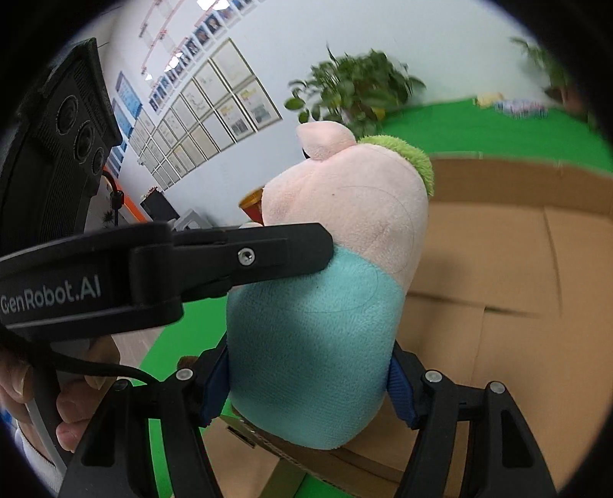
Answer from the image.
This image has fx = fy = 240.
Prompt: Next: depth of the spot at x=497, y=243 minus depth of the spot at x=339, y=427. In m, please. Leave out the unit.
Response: 0.127

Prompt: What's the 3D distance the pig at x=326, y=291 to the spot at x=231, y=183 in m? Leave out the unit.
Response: 2.138

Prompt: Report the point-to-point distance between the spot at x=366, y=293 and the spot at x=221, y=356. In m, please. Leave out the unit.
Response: 0.065

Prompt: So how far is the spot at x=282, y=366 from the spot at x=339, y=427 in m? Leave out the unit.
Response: 0.039

